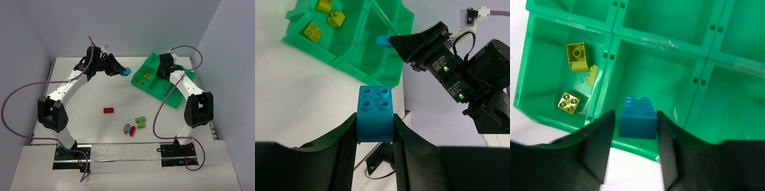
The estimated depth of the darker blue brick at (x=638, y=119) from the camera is 127 millimeters.
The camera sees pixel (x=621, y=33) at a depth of 194 millimeters.
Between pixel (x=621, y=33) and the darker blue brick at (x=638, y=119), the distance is 119 millimeters.
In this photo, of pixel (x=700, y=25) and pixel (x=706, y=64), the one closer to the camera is pixel (x=706, y=64).
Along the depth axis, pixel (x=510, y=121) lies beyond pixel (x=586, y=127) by 216 millimeters.
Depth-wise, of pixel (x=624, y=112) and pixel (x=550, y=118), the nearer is pixel (x=624, y=112).
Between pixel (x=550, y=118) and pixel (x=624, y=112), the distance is 186 millimeters.
